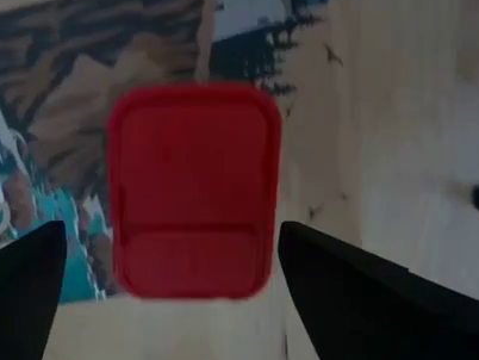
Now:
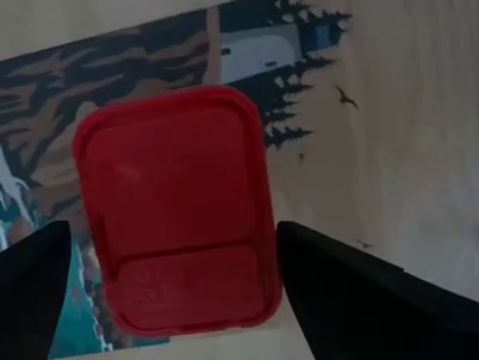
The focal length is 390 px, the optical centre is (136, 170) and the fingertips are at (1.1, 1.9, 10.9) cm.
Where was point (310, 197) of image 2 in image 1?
[296, 151]
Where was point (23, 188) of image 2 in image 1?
[19, 141]
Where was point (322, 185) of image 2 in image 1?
[307, 140]
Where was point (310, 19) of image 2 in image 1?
out of view
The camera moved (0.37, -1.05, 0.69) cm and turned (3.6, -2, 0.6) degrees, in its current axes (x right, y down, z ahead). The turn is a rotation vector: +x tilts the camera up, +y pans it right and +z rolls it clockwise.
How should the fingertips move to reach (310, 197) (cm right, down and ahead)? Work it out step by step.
Same point in image 1: (296, 151)
Lens distortion: small
Without the rotation = (296, 151) rotated by (-3.6, 2, -0.6) degrees = (312, 174)
Disparity in y = 174 - 197 = -23 px
Pixels from centre = 174 - 170 = 4 px
Depth = (focal length * move down - pixels from centre * move ahead) / disparity = (390 * (-1.05) - 4 * 0.69) / (-23) = (-409.5 - 2.76) / (-23) = -412.26 / (-23) = 17.9 cm
Right of the camera = (x - centre x) * depth / focal length = (310 - 136) * 17.9 / 390 = 8.0 cm
Down from the camera = (y - centre y) * depth / focal length = (197 - 170) * 17.9 / 390 = 1.2 cm
Offset = (right, down, depth) - fingertips = (8.0, 1.2, 17.9) - (1.1, 1.9, 10.9) = (6.9, -0.7, 7.0) cm
Would the fingertips close on that exact spot? no
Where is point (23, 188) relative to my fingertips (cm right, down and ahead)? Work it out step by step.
Same point in image 1: (19, 141)
Lens distortion: small
Without the rotation = (19, 141) rotated by (-3.6, 2, -0.6) degrees = (34, 167)
Disparity in y = 167 - 188 = -21 px
Pixels from centre = 167 - 170 = -3 px
Depth = (focal length * move down - pixels from centre * move ahead) / disparity = (390 * (-1.05) - (-3) * 0.69) / (-21) = (-409.5 - (-2.07)) / (-21) = -407.43 / (-21) = 19.4 cm
Right of the camera = (x - centre x) * depth / focal length = (23 - 136) * 19.4 / 390 = -5.6 cm
Down from the camera = (y - centre y) * depth / focal length = (188 - 170) * 19.4 / 390 = 0.9 cm
Offset = (right, down, depth) - fingertips = (-5.6, 0.9, 19.4) - (1.1, 1.9, 10.9) = (-6.7, -1.0, 8.5) cm
Would the fingertips close on that exact spot? no
